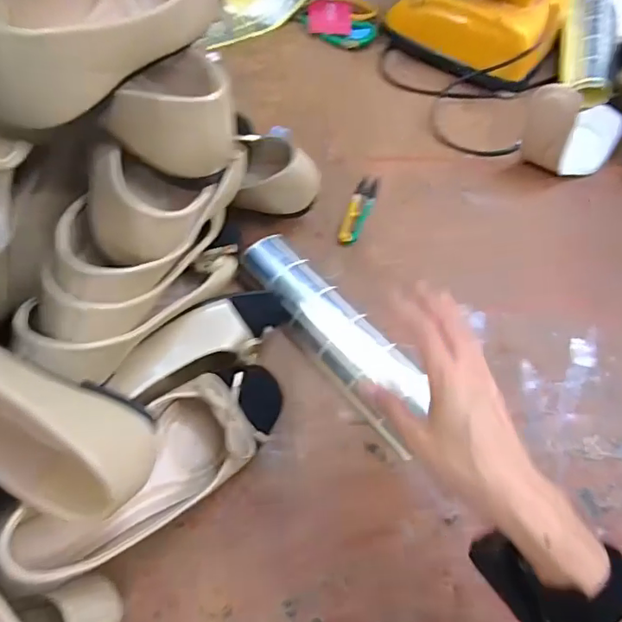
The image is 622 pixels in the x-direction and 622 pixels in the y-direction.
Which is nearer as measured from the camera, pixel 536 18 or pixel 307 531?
pixel 307 531

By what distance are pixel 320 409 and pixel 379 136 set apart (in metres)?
0.352

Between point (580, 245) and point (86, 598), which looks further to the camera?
point (580, 245)

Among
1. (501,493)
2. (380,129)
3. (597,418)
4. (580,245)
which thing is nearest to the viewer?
(501,493)

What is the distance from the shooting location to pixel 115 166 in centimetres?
34.6

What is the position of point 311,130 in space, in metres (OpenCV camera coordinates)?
(0.001, -0.220, 0.632)

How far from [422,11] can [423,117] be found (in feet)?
0.472

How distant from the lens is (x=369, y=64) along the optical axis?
697 millimetres

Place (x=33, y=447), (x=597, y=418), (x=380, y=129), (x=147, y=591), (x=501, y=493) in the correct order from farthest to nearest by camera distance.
1. (x=380, y=129)
2. (x=597, y=418)
3. (x=147, y=591)
4. (x=33, y=447)
5. (x=501, y=493)

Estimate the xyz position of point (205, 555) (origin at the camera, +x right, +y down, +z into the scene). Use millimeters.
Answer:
(-85, 198, 415)

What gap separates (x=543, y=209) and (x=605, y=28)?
30.8 centimetres

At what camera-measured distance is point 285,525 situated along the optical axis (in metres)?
0.424

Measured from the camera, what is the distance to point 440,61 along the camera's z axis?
681 mm

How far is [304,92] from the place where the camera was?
661mm

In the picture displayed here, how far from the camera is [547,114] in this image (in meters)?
0.552

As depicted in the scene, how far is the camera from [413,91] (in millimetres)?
674

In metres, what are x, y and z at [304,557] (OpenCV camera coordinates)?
(-0.005, 0.200, 0.416)

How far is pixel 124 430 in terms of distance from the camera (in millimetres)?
319

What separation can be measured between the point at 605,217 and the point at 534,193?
81mm

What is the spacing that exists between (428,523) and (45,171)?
41.9 cm

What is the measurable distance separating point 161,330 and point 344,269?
0.216 meters

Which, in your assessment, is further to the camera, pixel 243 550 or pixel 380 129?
pixel 380 129

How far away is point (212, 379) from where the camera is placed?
0.420 metres
